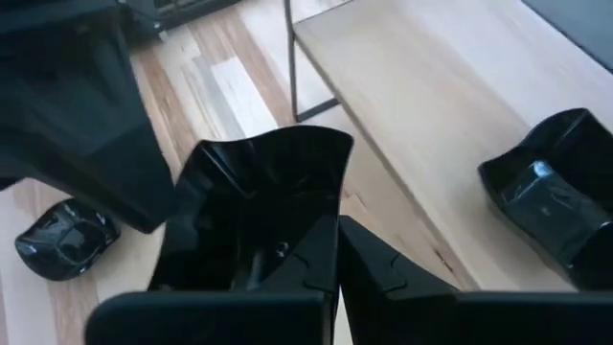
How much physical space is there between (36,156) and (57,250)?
29.4 cm

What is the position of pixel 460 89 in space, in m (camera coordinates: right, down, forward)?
(0.122, -0.065, 0.245)

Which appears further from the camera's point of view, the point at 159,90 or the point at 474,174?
the point at 159,90

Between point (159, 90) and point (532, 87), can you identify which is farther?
point (159, 90)

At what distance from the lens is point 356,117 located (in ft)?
0.778

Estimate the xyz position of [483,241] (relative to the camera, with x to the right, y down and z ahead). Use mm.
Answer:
(112, 43, 196)

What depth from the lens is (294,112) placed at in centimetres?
39.9

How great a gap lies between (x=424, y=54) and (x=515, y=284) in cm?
18.4

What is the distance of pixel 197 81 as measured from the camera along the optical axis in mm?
440

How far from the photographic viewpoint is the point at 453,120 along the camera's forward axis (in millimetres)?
233

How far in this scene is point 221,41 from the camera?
18.51 inches

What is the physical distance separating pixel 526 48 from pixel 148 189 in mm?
302

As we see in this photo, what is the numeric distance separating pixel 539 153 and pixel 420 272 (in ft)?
0.574

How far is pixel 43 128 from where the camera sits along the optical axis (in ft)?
0.351

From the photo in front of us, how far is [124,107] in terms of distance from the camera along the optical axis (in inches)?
4.91

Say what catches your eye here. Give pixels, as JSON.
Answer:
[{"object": "dish", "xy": [278, 264]}]

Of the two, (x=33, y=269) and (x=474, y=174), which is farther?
(x=33, y=269)

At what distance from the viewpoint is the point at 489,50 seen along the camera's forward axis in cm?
25.9
